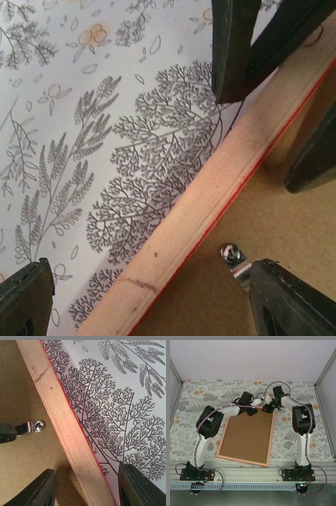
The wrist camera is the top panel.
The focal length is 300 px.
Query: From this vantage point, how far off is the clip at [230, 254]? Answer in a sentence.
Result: The clip at [230, 254] lies at roughly 0.112 m from the camera.
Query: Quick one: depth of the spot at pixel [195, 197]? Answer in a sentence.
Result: The distance from the camera to the spot at pixel [195, 197] comes out to 0.112 m.
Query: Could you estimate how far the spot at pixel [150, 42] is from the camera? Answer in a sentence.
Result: The image puts the spot at pixel [150, 42] at a depth of 0.162 m.
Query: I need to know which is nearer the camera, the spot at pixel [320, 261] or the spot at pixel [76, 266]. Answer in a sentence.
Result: When the spot at pixel [320, 261] and the spot at pixel [76, 266] are compared by distance to the camera, the closer is the spot at pixel [320, 261].
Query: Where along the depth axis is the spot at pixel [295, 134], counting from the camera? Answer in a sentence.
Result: From the lens, the spot at pixel [295, 134] is about 0.120 m away.
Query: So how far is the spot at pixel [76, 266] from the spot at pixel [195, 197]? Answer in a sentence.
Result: The spot at pixel [195, 197] lies at a distance from the spot at pixel [76, 266] of about 0.067 m.
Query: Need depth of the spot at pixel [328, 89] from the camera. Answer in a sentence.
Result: The estimated depth of the spot at pixel [328, 89] from the camera is 0.121 m.
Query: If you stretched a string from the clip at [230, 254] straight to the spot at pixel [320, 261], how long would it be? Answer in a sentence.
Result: The distance from the clip at [230, 254] to the spot at pixel [320, 261] is 0.029 m.
